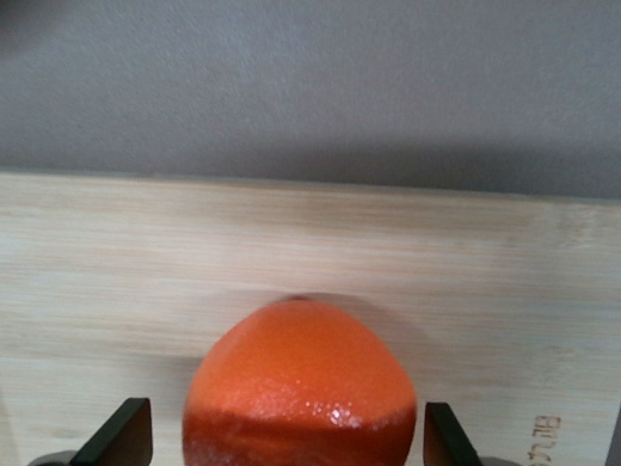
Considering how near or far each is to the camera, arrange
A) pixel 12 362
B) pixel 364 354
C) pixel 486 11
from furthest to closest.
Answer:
pixel 12 362
pixel 486 11
pixel 364 354

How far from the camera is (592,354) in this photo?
171 millimetres

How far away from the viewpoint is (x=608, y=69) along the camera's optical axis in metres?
0.162

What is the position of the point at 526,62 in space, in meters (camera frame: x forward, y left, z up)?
(0.163, -0.076, 0.060)

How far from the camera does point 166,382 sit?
0.596 ft

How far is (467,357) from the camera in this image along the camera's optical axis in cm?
17.3

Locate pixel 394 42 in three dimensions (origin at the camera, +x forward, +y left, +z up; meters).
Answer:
(0.163, -0.029, 0.066)

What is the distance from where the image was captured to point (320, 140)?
0.562 feet

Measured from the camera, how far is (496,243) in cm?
16.3

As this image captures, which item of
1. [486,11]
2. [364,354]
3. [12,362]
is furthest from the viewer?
[12,362]

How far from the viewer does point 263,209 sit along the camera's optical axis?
6.46 inches

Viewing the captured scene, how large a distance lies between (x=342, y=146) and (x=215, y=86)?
50 millimetres

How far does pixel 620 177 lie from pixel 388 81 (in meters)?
0.093

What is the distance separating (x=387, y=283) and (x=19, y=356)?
0.483 feet

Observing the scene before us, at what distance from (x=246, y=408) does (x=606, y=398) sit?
0.144m

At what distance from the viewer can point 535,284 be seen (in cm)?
16.5

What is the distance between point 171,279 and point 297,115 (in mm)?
76

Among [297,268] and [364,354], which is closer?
[364,354]

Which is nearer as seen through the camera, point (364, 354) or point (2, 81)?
point (364, 354)

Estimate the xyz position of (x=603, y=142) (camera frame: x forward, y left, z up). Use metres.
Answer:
(0.167, -0.107, 0.033)

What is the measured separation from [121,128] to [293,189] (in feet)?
0.226

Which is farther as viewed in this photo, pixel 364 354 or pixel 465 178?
pixel 465 178

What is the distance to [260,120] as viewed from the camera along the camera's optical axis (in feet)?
0.560
